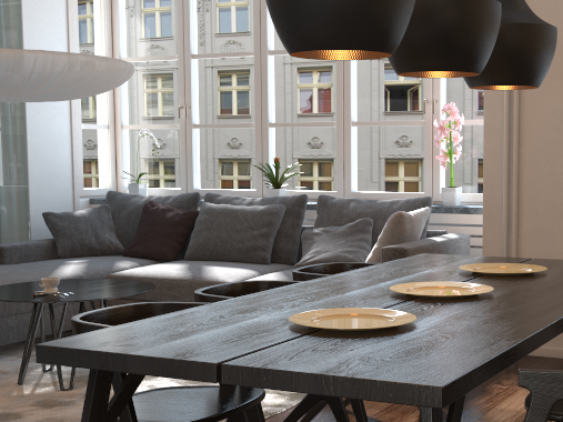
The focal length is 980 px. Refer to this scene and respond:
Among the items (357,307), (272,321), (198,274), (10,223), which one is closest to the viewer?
(272,321)

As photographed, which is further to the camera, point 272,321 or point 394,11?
point 272,321

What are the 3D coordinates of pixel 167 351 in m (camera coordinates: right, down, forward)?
(-0.27, 0.34, 2.39)

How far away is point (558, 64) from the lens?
17.5ft

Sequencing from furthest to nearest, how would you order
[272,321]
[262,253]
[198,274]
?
1. [262,253]
2. [198,274]
3. [272,321]

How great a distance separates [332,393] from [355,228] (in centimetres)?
414

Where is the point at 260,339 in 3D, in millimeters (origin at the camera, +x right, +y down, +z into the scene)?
(-53, 328, 2517)

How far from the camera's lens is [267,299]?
322 cm

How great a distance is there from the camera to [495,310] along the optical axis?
291 centimetres

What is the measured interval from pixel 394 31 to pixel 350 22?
140mm

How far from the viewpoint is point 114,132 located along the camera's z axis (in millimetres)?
8166

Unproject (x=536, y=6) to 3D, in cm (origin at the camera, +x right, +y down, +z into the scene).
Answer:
(141, -114, 537)

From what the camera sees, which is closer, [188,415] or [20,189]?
[188,415]

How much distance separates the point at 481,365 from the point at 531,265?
188 centimetres

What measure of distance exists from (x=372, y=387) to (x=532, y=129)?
3691mm

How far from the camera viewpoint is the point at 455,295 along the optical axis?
314 centimetres

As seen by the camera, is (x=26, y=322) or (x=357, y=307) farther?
(x=26, y=322)

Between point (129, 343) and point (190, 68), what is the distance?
5449 mm

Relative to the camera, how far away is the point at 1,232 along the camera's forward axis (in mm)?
7161

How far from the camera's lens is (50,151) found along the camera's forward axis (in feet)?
24.8

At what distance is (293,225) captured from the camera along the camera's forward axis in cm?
660

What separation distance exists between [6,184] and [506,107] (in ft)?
12.0

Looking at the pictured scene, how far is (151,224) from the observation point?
698cm
